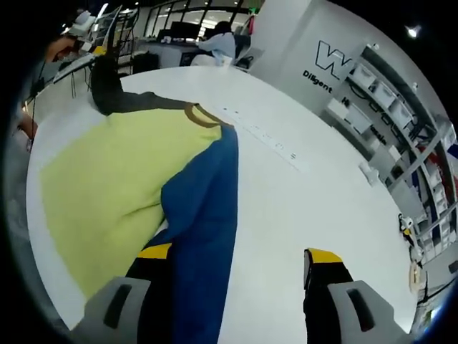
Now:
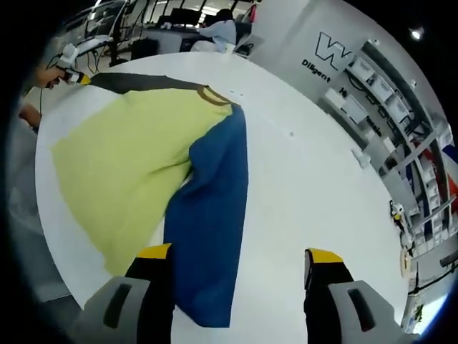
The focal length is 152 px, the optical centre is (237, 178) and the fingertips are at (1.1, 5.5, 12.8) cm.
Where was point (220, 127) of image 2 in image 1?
[205, 156]
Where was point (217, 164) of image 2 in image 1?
[201, 199]
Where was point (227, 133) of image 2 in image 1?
[214, 161]
